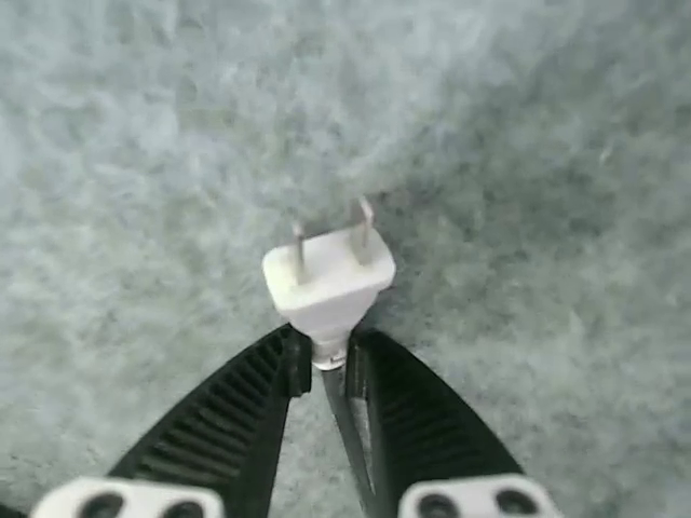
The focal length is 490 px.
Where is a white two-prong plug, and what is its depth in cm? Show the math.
Location: (329, 275)
Opposite edges: (280, 313), (394, 262)
Size in the image = √((394 − 280)² + (313 − 262)²) = 125 px
Physical size ≈ 2.4 cm
Distance from the camera = focal length × physical size / size in the image = 490 × 2.4 / 125 = 9.4 cm
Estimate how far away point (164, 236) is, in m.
0.104
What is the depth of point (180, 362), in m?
0.129
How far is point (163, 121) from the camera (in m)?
0.088
